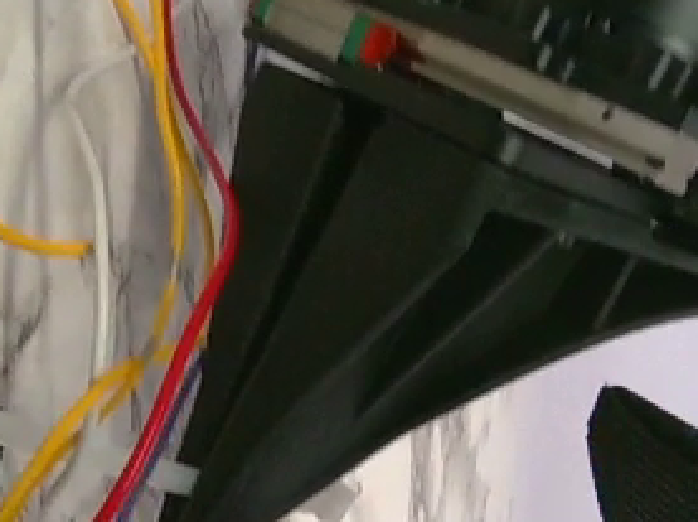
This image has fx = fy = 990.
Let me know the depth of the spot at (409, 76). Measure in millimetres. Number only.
151
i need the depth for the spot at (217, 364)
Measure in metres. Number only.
0.160
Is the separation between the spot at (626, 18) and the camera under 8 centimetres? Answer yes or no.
no
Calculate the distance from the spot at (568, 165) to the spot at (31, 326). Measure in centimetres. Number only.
9.1
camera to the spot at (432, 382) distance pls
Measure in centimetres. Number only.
17.6
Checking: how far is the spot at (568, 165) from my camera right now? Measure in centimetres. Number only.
14.1
